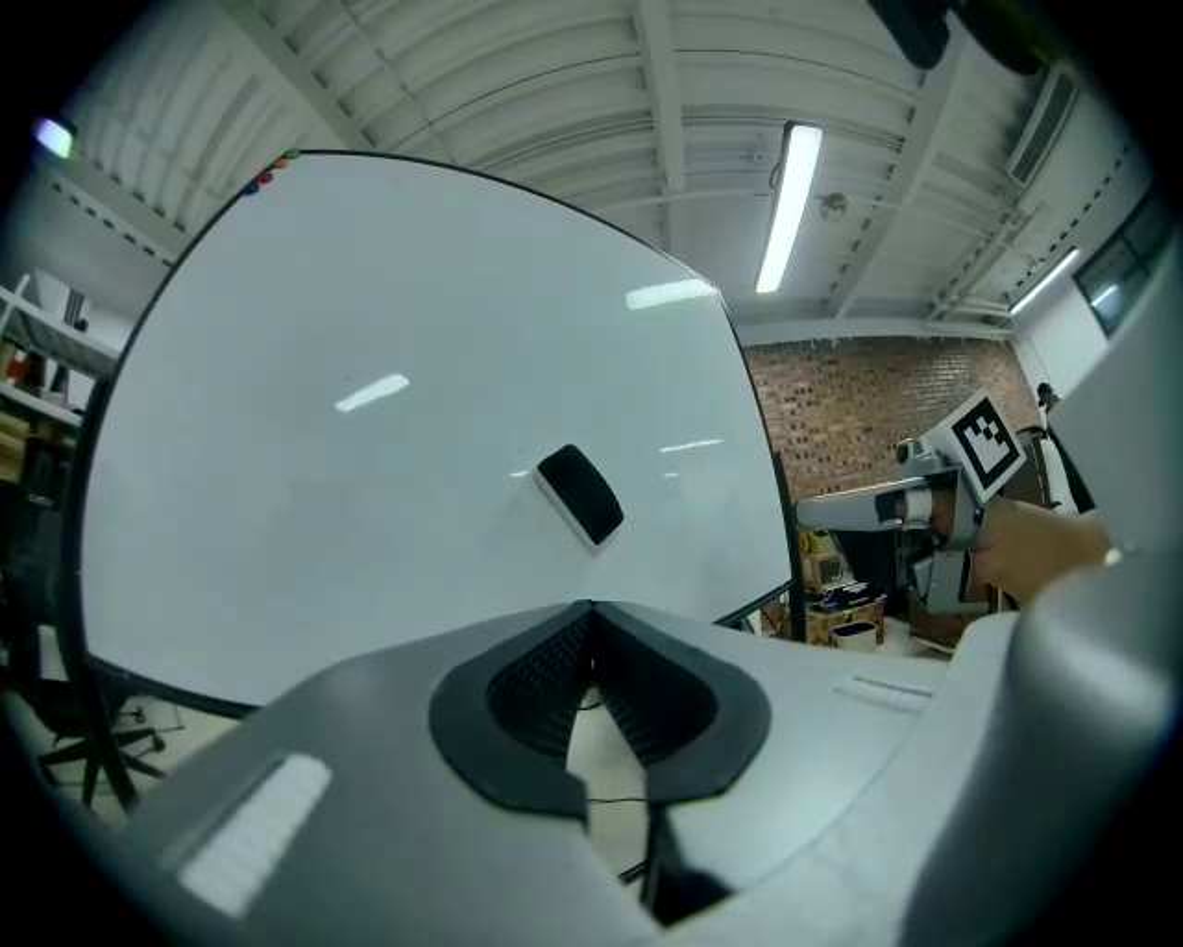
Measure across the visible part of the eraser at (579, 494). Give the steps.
Actual size: about 11.5 cm
Opposite edges: (549, 456), (612, 536)
Apparent size = sqrt((612 - 549)^2 + (536 - 456)^2) = 102 px
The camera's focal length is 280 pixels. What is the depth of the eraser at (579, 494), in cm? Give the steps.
Depth = focal length * actual size / apparent size = 280 * 11.5 / 102 = 31.6 cm
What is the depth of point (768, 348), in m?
2.455
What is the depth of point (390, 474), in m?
0.235
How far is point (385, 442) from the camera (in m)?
0.239
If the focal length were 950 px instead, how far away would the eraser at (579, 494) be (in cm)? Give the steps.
Depth = focal length * actual size / apparent size = 950 * 11.5 / 102 = 107.1 cm
